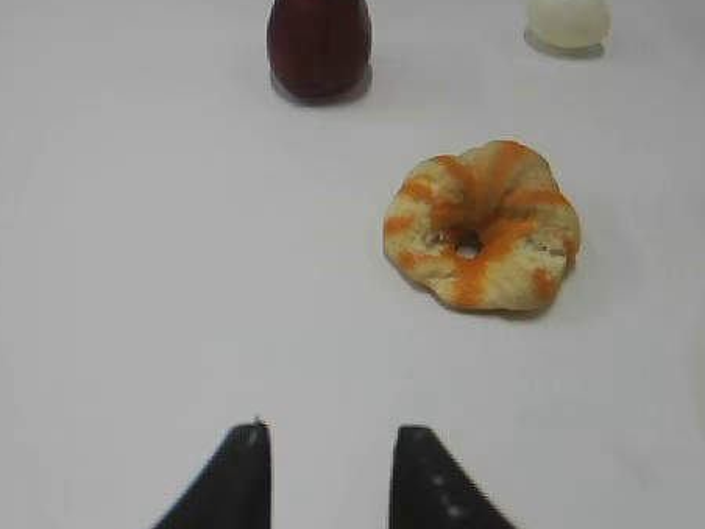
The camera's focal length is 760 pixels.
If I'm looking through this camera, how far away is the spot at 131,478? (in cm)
The camera is 32.6 cm from the spot at 131,478.

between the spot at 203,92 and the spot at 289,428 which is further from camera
The spot at 203,92 is farther.

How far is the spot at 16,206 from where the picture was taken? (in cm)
Looks like 41.8 cm.

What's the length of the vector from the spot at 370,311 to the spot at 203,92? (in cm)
Roughly 20.1 cm in a straight line.

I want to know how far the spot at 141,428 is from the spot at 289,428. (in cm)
Best guess: 6.7 cm.

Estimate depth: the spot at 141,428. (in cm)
34.1 cm, roughly.

